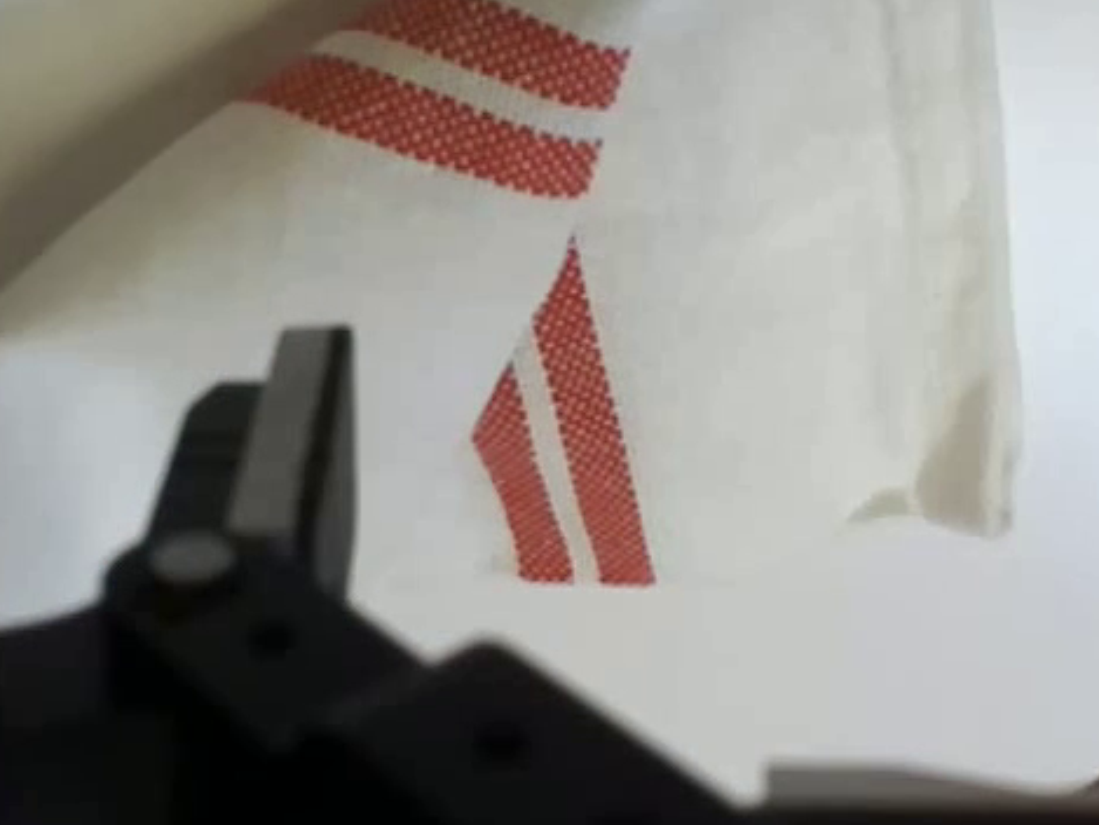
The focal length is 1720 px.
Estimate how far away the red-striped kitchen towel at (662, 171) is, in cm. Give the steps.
Physical span ≈ 14.1 cm
Endpoints: (99, 206), (997, 151)
Apparent span = sqrt((997 - 99)^2 + (206 - 151)^2) = 900 px
Distance = focal length * physical span / apparent span = 1720 * 14.1 / 900 = 26.9 cm
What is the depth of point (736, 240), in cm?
28.2
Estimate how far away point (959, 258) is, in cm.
28.9
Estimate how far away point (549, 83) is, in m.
0.239
